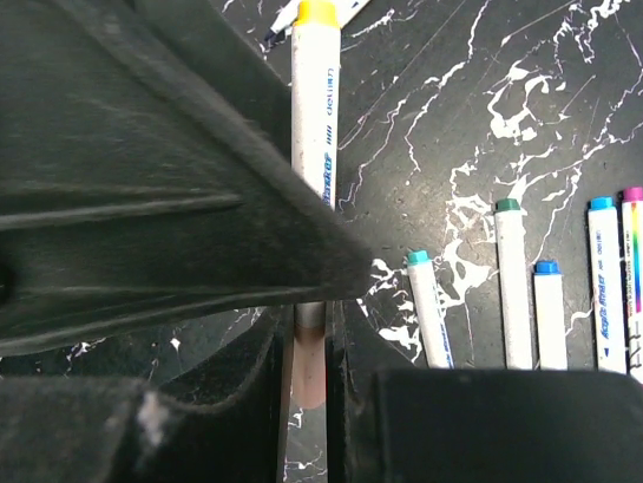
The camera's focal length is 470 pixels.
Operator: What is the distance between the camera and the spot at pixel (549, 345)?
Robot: Around 23.4 cm
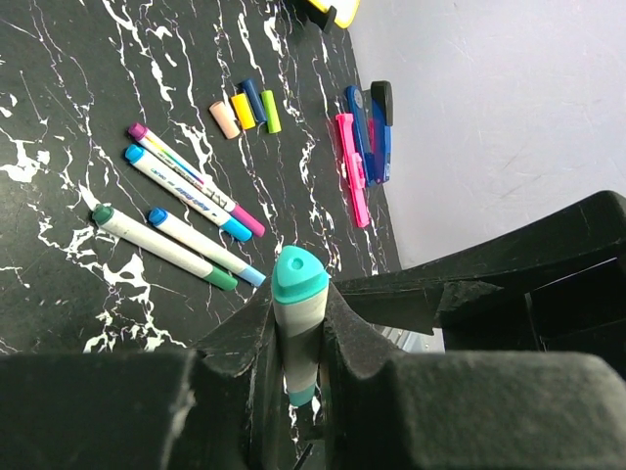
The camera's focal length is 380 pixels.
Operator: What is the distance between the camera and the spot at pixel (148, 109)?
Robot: Around 26.7 cm
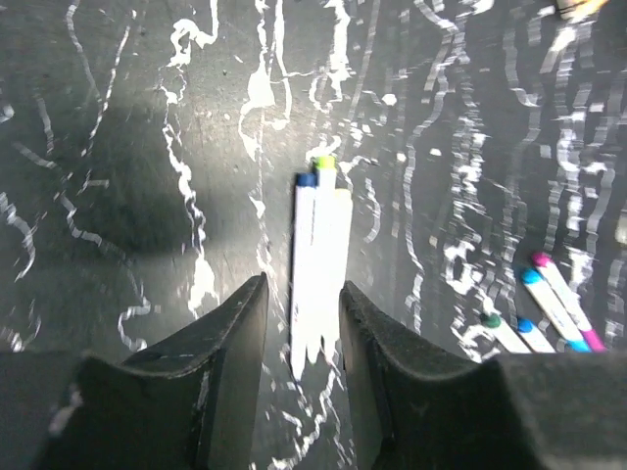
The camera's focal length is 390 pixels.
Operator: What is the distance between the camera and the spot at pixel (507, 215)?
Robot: Around 28.8 cm
